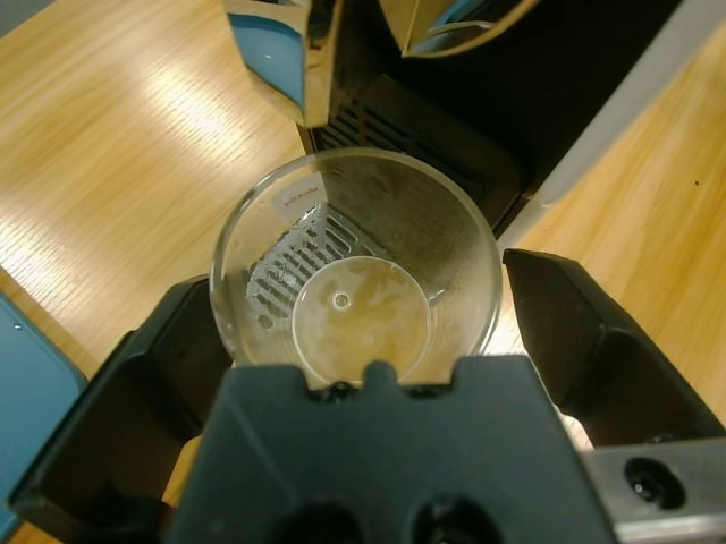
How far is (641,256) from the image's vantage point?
8.10 inches

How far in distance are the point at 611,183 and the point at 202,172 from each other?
0.878 ft

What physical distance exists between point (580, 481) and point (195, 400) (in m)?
0.082

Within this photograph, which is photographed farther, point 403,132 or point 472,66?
point 403,132

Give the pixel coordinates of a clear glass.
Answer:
(354,266)

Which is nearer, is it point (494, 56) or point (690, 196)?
point (494, 56)

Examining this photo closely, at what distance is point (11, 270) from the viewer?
0.194 metres

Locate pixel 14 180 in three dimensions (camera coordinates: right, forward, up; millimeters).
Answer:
(-233, 212, 74)

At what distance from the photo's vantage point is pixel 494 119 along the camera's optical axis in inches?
2.84

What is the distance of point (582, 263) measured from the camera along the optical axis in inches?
8.01

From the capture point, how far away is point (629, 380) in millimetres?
71

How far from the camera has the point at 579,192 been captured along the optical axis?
0.717 feet

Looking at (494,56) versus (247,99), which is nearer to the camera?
(494,56)

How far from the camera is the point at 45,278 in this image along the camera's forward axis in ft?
0.634

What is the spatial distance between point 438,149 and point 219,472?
8.4 centimetres

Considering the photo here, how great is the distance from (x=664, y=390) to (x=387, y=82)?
87mm

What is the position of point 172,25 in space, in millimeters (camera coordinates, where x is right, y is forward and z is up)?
(-153, 256, 208)

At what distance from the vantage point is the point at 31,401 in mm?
171
